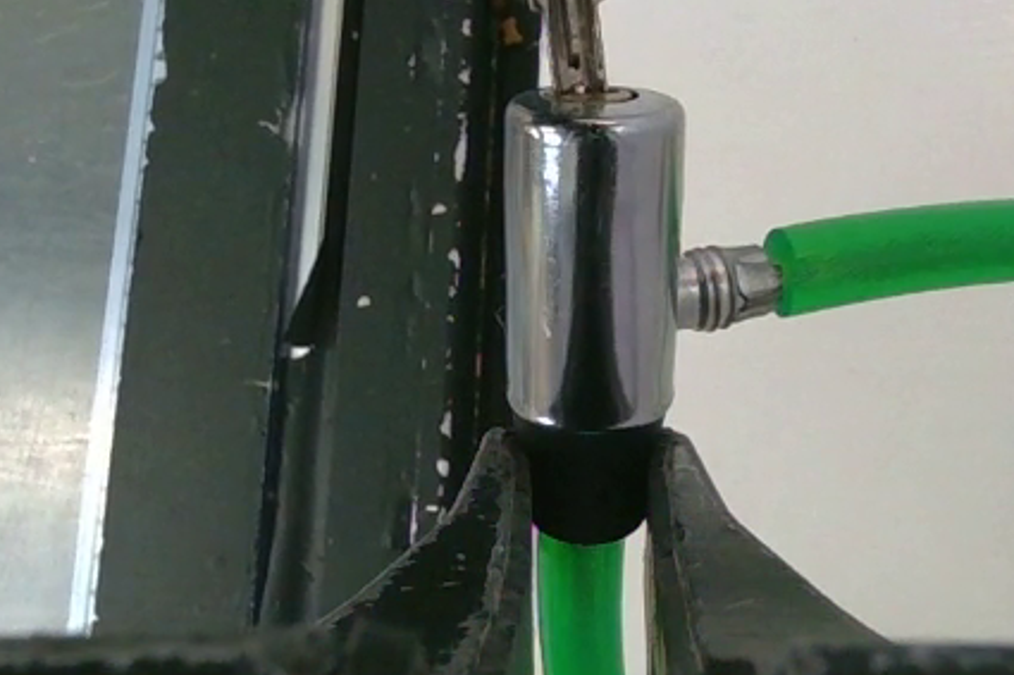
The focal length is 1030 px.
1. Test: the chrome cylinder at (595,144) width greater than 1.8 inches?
no
